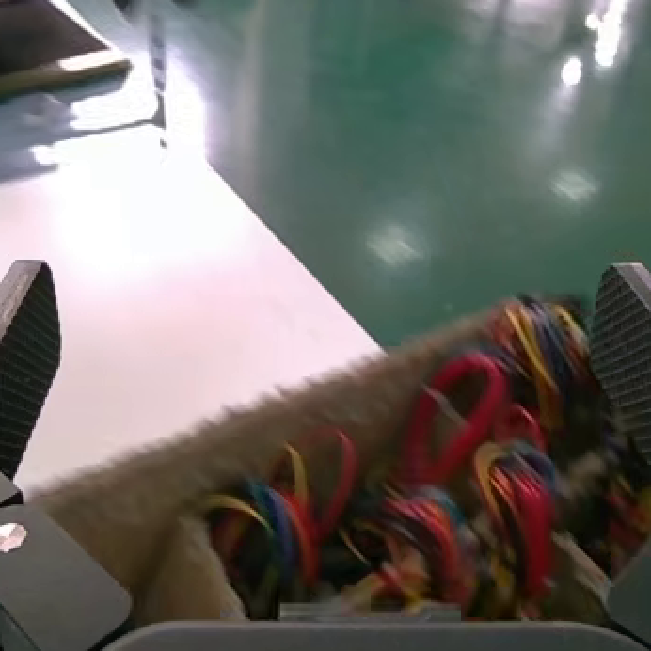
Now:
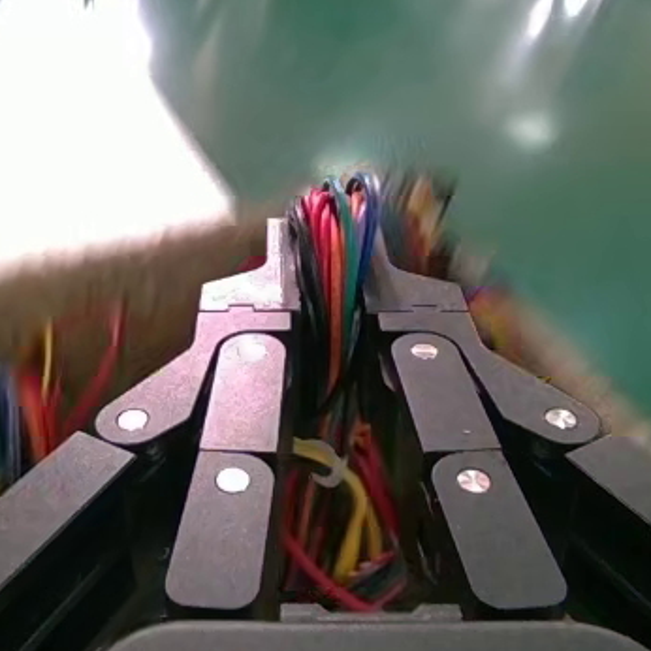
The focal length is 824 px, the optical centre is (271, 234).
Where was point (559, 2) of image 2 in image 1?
[589, 62]
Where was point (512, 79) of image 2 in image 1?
[559, 144]
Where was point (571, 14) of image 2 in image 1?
[601, 71]
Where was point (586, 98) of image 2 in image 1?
[634, 155]
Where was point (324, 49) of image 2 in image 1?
[375, 136]
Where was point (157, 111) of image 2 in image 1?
[264, 229]
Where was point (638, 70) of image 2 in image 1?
out of view
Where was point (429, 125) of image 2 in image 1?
[486, 197]
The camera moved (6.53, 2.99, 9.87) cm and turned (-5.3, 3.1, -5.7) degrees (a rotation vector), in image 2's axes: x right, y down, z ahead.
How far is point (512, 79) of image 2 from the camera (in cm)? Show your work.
Match in image 1: (559, 144)
Lens distortion: small
With the camera's turn undone = (559, 144) rotated by (5.3, -3.1, 5.7) degrees = (524, 95)
Parallax in y = 95 - 79 = 16 px
Pixels from centre = 95 - 234 = -139 px
Depth = (focal length * move down - pixels from centre * move ahead) / parallax = (824 * 2.99 - (-139) * 9.87) / 16 = (2463.76 - (-1371.93)) / 16 = 3835.69 / 16 = 239.7 cm
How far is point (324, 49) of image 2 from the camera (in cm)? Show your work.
Match in image 1: (375, 136)
Lens distortion: small
With the camera's turn undone = (375, 136) rotated by (5.3, -3.1, 5.7) degrees = (344, 67)
Parallax in x = 344 - 324 = 20 px
Pixels from centre = 344 - 271 = 73 px
Depth = (focal length * move right - pixels from centre * move ahead) / parallax = (824 * 6.53 - 73 * 9.87) / 20 = (5380.72 - 720.51) / 20 = 4660.21 / 20 = 233.0 cm
